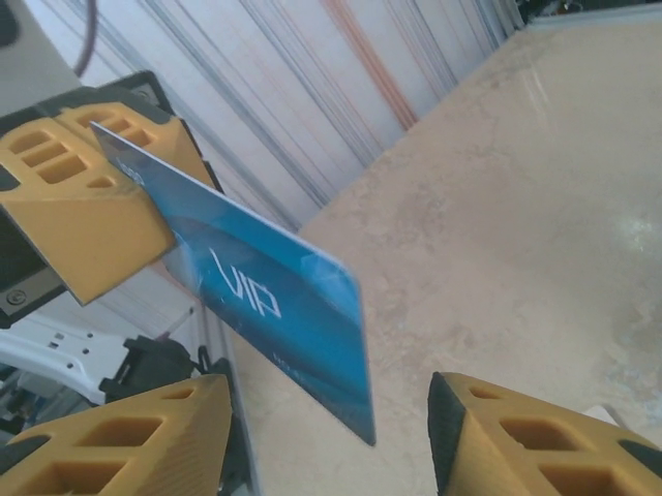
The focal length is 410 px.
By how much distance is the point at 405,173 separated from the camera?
630mm

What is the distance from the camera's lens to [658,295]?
0.984ft

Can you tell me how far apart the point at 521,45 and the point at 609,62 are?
0.193 metres

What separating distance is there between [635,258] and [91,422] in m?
0.388

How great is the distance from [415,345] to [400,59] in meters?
0.539

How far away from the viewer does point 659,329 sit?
28.5 centimetres

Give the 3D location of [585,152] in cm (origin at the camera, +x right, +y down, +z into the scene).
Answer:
(27.6, -10.0, 43.3)

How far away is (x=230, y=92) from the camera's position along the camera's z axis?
2.148 feet

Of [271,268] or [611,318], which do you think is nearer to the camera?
[271,268]

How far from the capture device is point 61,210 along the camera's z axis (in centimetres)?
9.6

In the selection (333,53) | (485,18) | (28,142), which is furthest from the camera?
(485,18)

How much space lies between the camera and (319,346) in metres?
0.069

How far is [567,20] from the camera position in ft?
2.077

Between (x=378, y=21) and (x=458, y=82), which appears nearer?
(x=378, y=21)

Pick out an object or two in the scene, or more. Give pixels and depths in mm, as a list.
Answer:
- blue credit card (260, 300): 77 mm

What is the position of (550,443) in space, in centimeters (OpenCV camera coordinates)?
(3.9, 3.5, 7.1)

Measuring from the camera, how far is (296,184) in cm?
75.7

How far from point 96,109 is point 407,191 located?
0.503 meters
